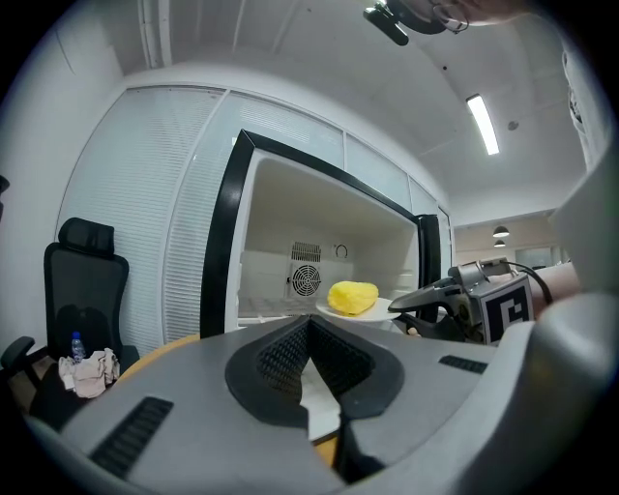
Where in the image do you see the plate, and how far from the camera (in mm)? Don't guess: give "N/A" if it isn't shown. <368, 312>, 198 millimetres
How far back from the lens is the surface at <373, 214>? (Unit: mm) 255
